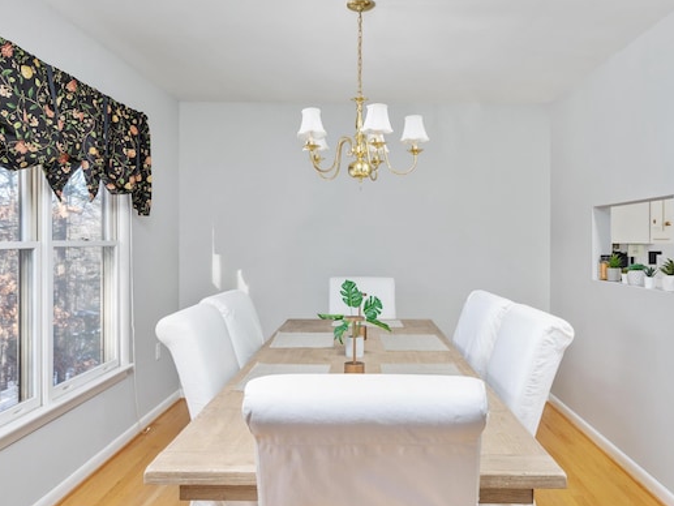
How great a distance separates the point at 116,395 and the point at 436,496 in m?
2.88

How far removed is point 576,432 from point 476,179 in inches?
82.0

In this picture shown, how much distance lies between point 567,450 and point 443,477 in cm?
275

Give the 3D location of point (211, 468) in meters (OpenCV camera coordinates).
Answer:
(-0.30, 0.52, 1.33)

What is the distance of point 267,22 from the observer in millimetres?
2888

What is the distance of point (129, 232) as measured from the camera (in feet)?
12.0

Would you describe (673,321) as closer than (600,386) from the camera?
Yes

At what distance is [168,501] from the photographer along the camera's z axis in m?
2.74

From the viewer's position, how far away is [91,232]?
3.31m

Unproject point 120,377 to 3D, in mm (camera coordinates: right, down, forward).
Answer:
(-1346, 775, 3479)

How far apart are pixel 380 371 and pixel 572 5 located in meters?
1.98

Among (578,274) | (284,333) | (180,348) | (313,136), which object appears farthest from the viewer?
(578,274)

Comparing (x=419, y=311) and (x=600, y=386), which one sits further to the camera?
(x=419, y=311)

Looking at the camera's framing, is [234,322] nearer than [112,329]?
Yes

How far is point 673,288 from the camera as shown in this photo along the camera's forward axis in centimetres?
271

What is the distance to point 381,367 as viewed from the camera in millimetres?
2284

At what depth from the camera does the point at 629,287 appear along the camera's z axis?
10.3 ft

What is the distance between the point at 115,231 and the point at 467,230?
271 centimetres

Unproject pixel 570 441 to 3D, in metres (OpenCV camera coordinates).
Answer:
(1.53, 1.23, 3.56)

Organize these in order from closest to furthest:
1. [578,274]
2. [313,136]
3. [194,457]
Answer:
[194,457], [313,136], [578,274]

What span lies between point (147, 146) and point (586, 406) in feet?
11.5

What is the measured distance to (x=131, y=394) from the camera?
3.68m

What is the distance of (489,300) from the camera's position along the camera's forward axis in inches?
104
